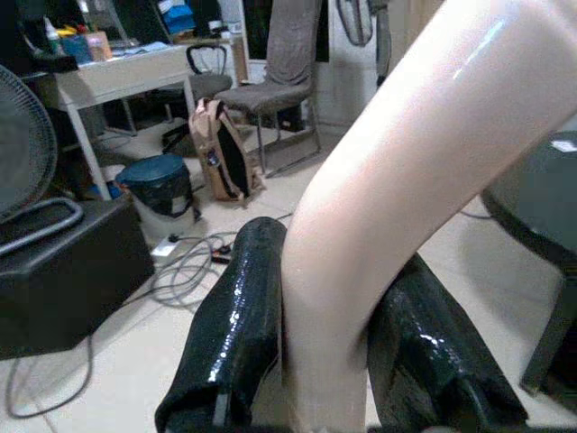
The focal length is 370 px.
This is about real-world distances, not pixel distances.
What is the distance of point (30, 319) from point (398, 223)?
1.15 m

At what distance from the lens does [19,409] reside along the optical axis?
88.3 centimetres

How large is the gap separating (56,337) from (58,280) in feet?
0.54

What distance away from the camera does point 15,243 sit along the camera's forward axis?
37.03 inches

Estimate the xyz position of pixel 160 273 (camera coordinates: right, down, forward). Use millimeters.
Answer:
(-440, 210, 1255)

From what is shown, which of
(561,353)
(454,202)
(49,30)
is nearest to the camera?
(454,202)

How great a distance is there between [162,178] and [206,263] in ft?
1.11

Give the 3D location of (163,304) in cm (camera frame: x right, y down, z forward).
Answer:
(-39.1, 28.7, 113.9)

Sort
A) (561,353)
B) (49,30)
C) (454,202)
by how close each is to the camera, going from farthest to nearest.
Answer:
(49,30)
(561,353)
(454,202)

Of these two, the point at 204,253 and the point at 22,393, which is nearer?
the point at 22,393

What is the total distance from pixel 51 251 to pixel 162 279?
0.37m

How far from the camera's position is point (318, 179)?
2.62 inches

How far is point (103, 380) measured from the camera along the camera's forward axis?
933 millimetres

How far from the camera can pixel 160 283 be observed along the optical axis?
3.993 feet

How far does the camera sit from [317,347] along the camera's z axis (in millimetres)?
71

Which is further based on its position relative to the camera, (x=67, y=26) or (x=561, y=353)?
(x=67, y=26)

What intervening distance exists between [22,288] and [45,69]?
2.187ft

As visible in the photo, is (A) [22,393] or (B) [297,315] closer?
(B) [297,315]

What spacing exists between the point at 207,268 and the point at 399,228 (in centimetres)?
125.8

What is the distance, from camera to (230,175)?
5.083 feet

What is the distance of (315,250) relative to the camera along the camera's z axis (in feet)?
0.21

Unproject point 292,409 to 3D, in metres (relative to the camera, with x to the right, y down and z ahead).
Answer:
(0.001, 0.044, 0.082)

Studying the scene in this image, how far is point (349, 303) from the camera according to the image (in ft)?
0.22
